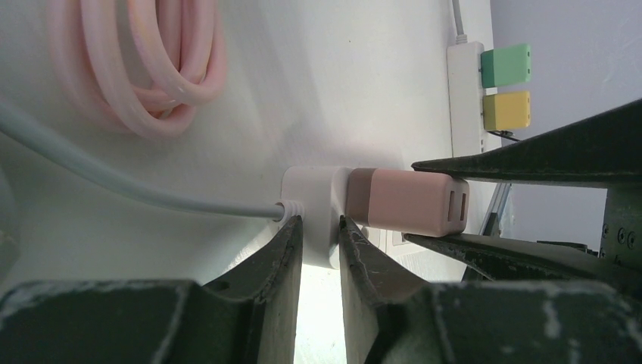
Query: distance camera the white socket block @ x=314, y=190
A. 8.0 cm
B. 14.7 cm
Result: B
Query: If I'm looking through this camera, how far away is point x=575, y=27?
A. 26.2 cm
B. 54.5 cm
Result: B
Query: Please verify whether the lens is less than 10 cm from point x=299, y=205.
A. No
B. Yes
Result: A
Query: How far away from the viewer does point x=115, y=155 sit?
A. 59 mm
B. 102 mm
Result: B
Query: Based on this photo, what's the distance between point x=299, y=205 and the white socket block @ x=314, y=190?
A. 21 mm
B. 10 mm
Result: B
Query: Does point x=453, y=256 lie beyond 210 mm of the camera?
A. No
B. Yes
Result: A
